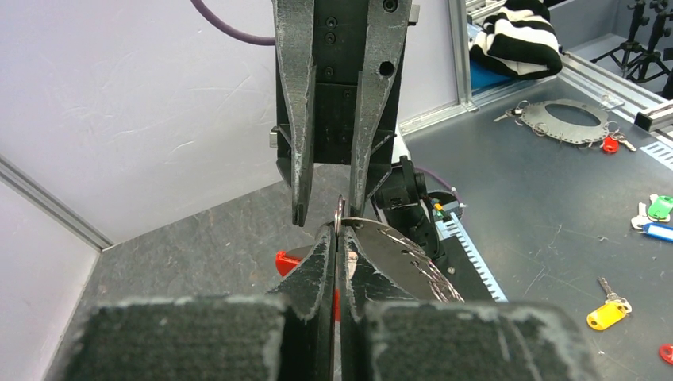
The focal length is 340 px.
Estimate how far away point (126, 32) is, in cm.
62.4
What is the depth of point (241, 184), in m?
0.887
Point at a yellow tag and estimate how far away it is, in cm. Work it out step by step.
Position in the image: (610, 313)
Endpoints: (589, 326), (622, 305)
Apparent size = sqrt((622 - 589)^2 + (326 - 305)^2) = 39 px
Physical size ≈ 5.0 cm
Depth = focal length * physical size / apparent size = 340 * 5.0 / 39 = 43.6 cm
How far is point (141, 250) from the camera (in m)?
0.834
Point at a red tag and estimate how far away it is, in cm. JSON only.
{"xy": [610, 144], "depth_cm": 60.5}
